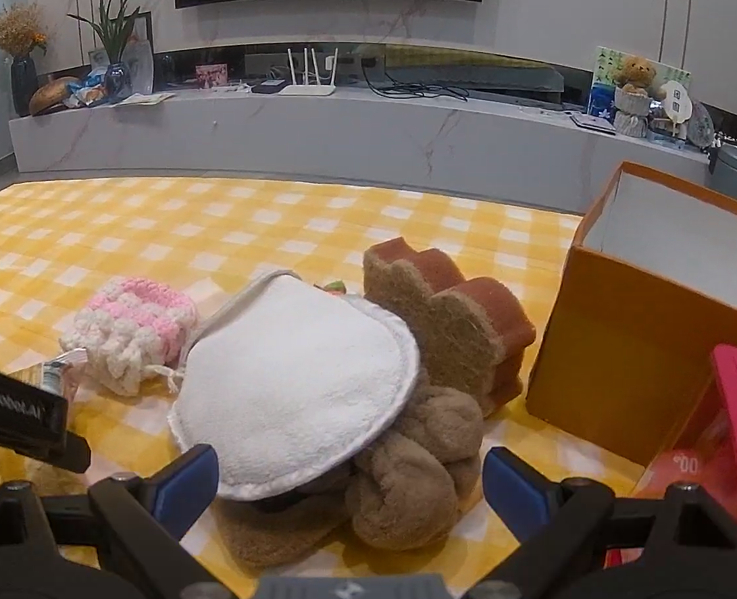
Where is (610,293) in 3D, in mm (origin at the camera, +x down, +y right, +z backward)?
(-5, 120, -224)

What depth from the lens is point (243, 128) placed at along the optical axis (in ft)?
5.814

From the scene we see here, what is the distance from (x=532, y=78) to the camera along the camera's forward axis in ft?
5.513

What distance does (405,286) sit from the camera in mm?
287

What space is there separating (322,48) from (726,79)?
1.629m

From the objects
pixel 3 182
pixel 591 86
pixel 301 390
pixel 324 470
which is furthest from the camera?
pixel 3 182

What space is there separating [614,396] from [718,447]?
0.271 ft

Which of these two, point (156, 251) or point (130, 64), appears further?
point (130, 64)

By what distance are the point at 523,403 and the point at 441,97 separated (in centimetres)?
163.7

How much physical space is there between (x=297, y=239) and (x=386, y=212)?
0.111 m

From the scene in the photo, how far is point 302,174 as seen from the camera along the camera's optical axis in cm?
182.5

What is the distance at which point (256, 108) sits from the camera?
171.9cm

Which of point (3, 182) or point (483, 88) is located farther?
point (3, 182)

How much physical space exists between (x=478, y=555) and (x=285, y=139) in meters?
1.752

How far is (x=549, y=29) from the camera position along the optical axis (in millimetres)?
1550

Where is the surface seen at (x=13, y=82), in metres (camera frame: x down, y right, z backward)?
(-1.187, -1.831, -1.897)

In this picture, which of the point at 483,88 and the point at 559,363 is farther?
the point at 483,88

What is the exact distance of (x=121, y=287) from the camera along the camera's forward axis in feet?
1.070

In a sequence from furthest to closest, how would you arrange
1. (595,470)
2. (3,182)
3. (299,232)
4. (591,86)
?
(3,182) → (591,86) → (299,232) → (595,470)

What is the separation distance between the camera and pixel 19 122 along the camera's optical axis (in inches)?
76.75

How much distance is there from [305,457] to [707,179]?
180.2 centimetres

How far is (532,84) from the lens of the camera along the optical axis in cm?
169.7

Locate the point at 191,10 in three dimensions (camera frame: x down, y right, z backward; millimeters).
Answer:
(-1270, -747, -1776)
